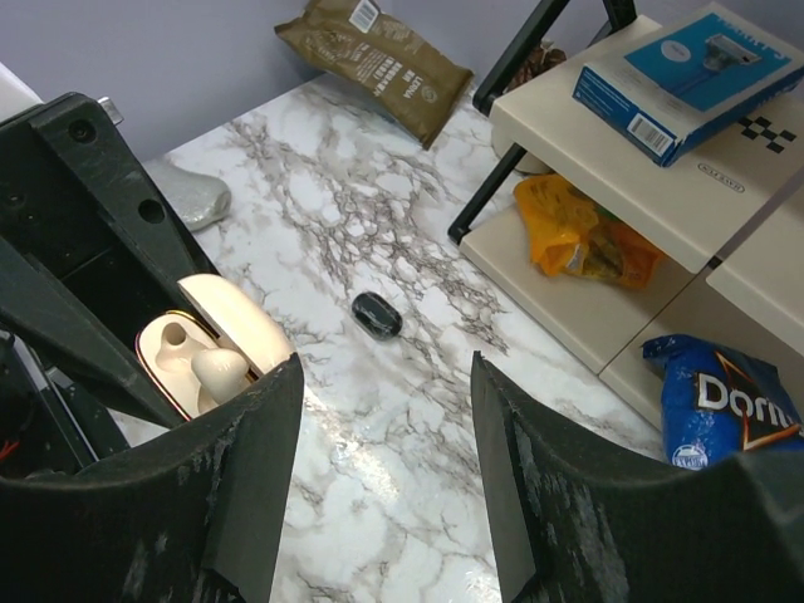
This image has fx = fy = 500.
**Question:** How far should the hand move laterally to line up with the pale beige charging case near column 202, row 367?
[A] left: 0.055 m
[B] right: 0.055 m
**Answer:** A

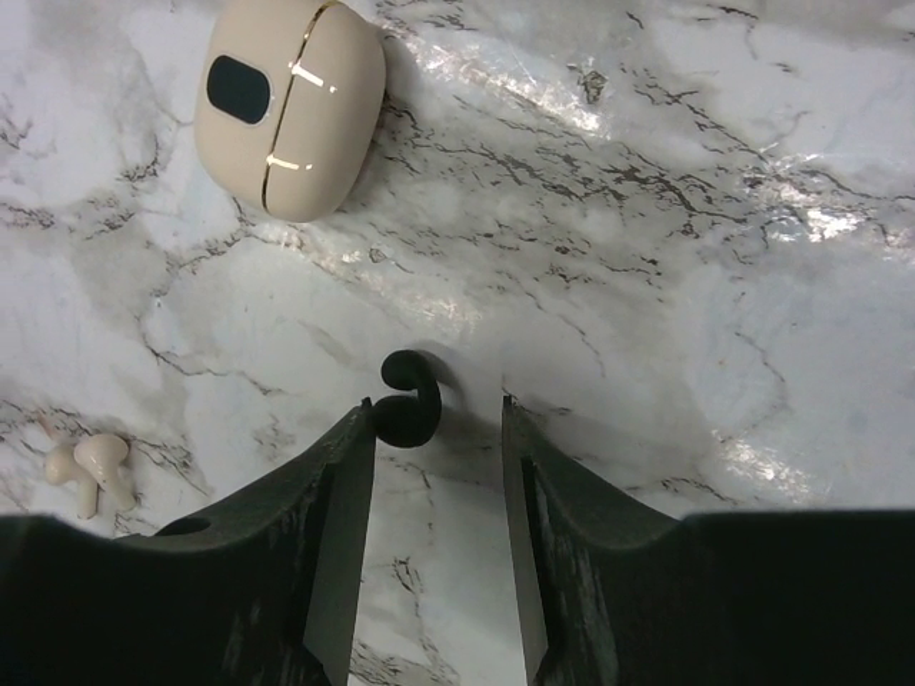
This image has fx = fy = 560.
**Question:** How far should the hand move laterally to line up with the beige charging case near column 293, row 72?
[A] right: 0.032 m
[B] left: 0.032 m
**Answer:** B

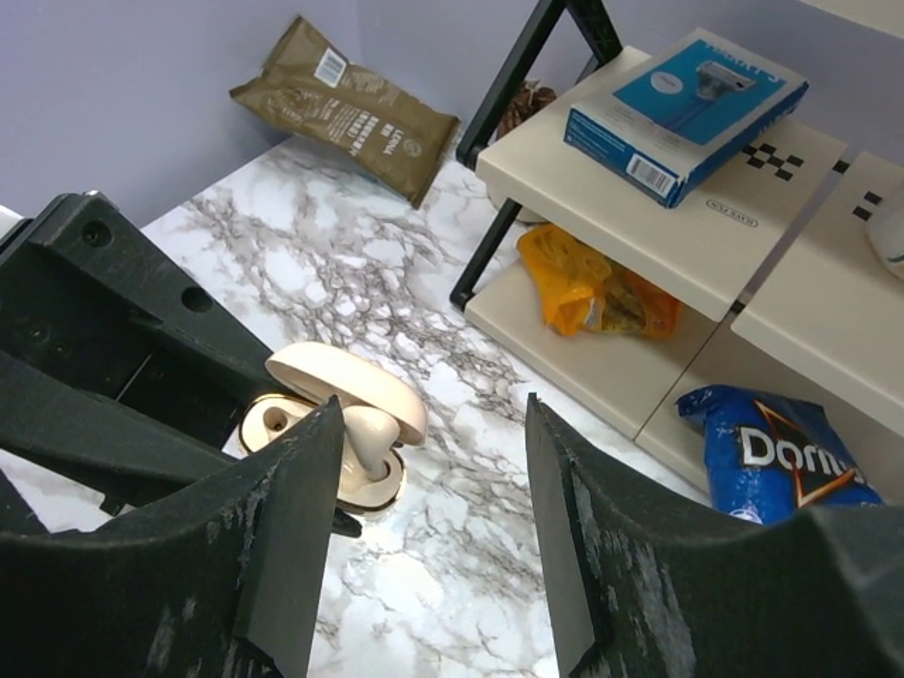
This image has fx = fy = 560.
**Question:** How far should the hand move laterally to line up with the pale beige charging case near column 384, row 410?
**Answer:** left: 0.014 m

